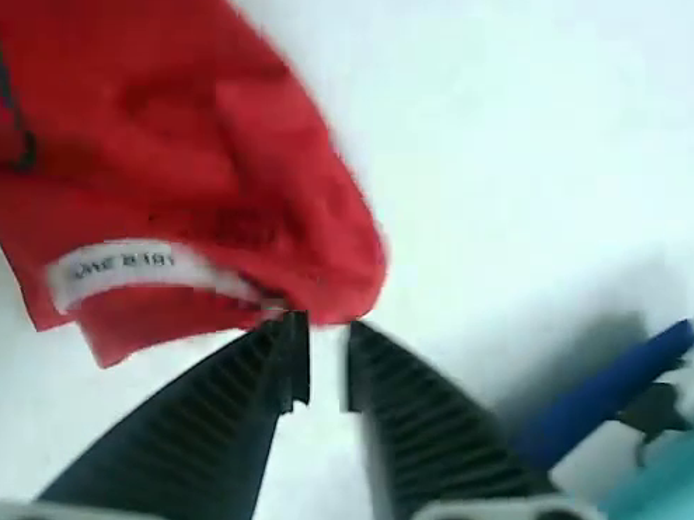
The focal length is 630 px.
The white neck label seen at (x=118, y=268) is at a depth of 22 cm.
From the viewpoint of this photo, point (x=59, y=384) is 23 cm away.
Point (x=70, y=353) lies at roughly 23 cm from the camera.
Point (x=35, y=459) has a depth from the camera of 23 cm.
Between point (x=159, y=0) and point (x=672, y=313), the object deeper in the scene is point (x=672, y=313).
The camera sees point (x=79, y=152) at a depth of 21 cm.
